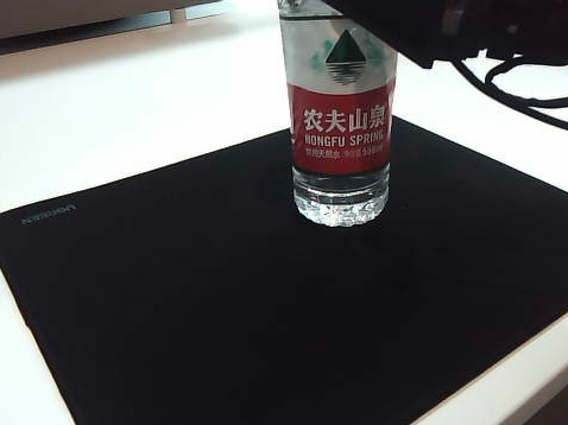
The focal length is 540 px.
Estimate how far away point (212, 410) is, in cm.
24.5
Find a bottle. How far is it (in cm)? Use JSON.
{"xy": [340, 65], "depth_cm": 28.5}
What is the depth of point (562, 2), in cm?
24.8
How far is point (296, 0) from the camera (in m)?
0.269
